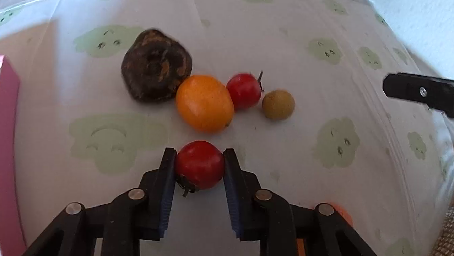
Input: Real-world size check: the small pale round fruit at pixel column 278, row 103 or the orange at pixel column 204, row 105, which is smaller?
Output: The small pale round fruit
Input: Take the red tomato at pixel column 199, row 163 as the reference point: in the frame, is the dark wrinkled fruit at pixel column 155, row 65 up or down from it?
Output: Up
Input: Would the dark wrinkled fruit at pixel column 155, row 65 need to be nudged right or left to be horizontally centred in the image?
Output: Right
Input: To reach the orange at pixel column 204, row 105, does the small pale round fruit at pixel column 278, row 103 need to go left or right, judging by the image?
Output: Left
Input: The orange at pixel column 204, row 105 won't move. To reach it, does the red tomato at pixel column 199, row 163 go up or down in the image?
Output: Up
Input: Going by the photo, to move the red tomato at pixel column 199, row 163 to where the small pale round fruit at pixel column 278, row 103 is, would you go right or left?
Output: Right
